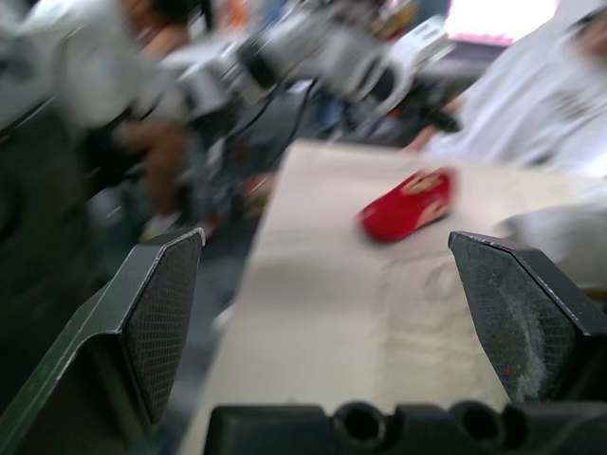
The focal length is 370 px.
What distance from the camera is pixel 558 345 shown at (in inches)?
2.47

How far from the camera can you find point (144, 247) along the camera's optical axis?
0.254ft

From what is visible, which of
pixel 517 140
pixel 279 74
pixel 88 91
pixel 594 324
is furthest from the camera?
pixel 517 140

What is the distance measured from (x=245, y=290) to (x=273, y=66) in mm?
243

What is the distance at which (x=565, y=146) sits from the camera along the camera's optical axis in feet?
2.619

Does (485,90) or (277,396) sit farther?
(485,90)

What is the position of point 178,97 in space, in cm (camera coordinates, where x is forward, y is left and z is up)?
(36.6, 12.8, 13.0)

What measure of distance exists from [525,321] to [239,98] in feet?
1.234

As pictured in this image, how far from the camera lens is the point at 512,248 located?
7.8 centimetres

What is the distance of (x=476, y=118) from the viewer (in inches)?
38.15

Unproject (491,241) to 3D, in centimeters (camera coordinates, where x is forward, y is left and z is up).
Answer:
(8.5, -4.3, -0.3)

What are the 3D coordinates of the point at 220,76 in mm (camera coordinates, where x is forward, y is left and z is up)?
(382, 90, 157)

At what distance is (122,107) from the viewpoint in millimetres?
304

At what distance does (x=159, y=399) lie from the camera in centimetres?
7.0

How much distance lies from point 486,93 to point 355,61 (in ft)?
2.548

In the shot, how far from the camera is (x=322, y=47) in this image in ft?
1.195

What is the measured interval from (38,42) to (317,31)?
0.231 metres

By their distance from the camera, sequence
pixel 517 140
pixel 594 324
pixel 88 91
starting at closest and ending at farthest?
pixel 594 324 → pixel 88 91 → pixel 517 140

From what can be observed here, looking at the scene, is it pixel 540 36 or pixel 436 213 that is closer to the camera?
pixel 436 213

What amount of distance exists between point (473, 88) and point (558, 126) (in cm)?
27.7

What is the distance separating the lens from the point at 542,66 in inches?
35.38

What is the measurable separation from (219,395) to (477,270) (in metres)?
0.305

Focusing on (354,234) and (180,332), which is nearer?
(180,332)
